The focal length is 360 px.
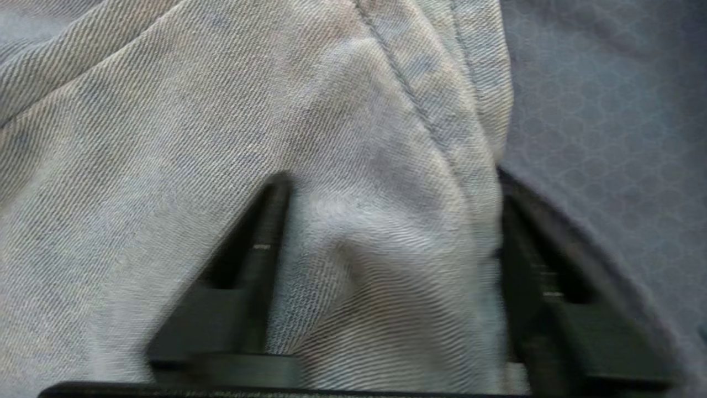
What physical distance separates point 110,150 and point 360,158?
0.311 feet

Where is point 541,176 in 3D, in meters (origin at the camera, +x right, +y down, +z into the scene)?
(0.066, -0.009, 0.127)

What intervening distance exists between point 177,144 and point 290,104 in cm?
4.5

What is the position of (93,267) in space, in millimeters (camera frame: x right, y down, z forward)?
(-95, 24, 127)

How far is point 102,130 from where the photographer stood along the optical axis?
0.132 m

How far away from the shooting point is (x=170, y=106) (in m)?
0.131

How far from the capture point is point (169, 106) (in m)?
0.131

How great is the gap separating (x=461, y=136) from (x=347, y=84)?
0.040 metres

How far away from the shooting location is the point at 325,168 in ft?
0.405

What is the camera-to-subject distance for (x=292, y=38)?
0.124m

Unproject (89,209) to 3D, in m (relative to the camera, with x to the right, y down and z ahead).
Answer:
(-0.101, 0.003, 0.133)

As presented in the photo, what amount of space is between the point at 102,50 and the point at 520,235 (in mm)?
155

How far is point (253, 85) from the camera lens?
0.418ft

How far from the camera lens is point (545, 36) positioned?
0.129 meters

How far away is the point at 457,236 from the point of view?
103 millimetres

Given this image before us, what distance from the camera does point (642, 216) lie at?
0.123 m

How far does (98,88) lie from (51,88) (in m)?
0.014

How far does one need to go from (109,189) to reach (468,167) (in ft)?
0.425
